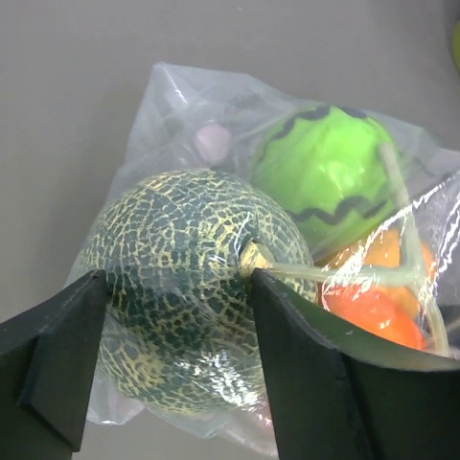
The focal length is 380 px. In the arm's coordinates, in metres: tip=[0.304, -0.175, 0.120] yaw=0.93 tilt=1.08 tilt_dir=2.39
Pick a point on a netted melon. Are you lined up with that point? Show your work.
Netted melon: at (180, 225)
Where the gripper would land, going straight down: (177, 278)
Error right in the picture: about -0.001 m
Error up in the picture: about 0.019 m
Picture right, in the arm's axes = (cos(yaw), sin(yaw)) = (cos(0.93), sin(0.93)) = (0.598, 0.802)
Picture up, in the arm's axes = (-sin(yaw), cos(yaw)) = (-0.802, 0.598)
Move = error right * picture right + error up * picture up = -0.001 * (0.598, 0.802) + 0.019 * (-0.802, 0.598) = (-0.016, 0.011) m
New position = tip + move = (0.304, -0.175) + (-0.016, 0.011) = (0.288, -0.164) m
Length of the move = sqrt((-0.016)^2 + 0.011^2) = 0.019 m
Lined up (within 0.02 m)? 0.019 < 0.02, so yes
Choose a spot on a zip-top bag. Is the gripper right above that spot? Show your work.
Zip-top bag: at (171, 96)
Where the gripper would land, going straight down: (177, 278)
Error right in the picture: about 0.014 m
Error up in the picture: about 0.142 m
Picture right, in the arm's axes = (cos(yaw), sin(yaw)) = (cos(0.93), sin(0.93)) = (0.598, 0.802)
Picture up, in the arm's axes = (-sin(yaw), cos(yaw)) = (-0.802, 0.598)
Move = error right * picture right + error up * picture up = 0.014 * (0.598, 0.802) + 0.142 * (-0.802, 0.598) = (-0.106, 0.096) m
New position = tip + move = (0.304, -0.175) + (-0.106, 0.096) = (0.198, -0.079) m
Length of the move = sqrt((-0.106)^2 + 0.096^2) = 0.143 m
Lined up (within 0.02 m)? 0.143 >= 0.02, so no
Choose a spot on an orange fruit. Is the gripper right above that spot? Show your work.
Orange fruit: at (377, 311)
Where the gripper would land, going straight down: (177, 278)
Error right in the picture: about 0.104 m
Error up in the picture: about -0.014 m
Picture right, in the arm's axes = (cos(yaw), sin(yaw)) = (cos(0.93), sin(0.93)) = (0.598, 0.802)
Picture up, in the arm's axes = (-sin(yaw), cos(yaw)) = (-0.802, 0.598)
Move = error right * picture right + error up * picture up = 0.104 * (0.598, 0.802) + (-0.014) * (-0.802, 0.598) = (0.073, 0.075) m
New position = tip + move = (0.304, -0.175) + (0.073, 0.075) = (0.377, -0.100) m
Length of the move = sqrt(0.073^2 + 0.075^2) = 0.105 m
Lined up (within 0.02 m)? 0.105 >= 0.02, so no
